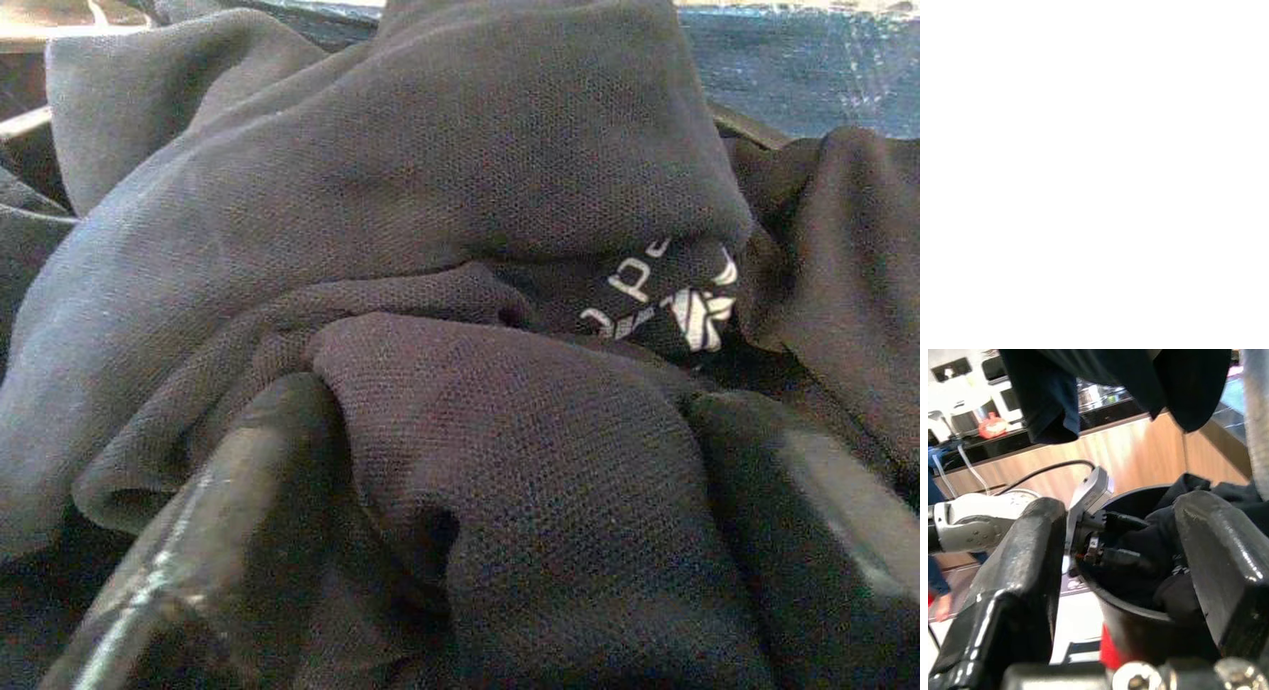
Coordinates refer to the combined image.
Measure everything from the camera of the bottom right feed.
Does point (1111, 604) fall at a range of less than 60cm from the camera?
yes
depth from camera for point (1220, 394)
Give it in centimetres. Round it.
31cm, roughly.
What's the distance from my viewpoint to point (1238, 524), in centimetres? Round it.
It's roughly 7cm from the lens.
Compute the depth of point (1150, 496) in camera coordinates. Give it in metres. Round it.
The camera is 0.49m from point (1150, 496).
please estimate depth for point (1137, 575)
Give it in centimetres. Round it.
34cm, roughly.
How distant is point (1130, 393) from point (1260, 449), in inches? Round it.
Just about 6in.
